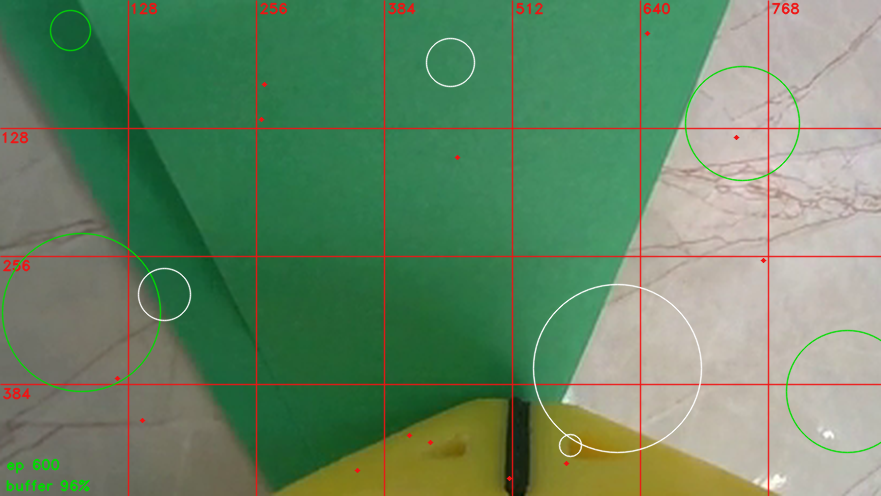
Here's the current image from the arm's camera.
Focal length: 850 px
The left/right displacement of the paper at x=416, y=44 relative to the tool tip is 10 mm left.
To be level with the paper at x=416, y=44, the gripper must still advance 10 mm.
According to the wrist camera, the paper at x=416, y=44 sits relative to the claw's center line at 44 mm up.
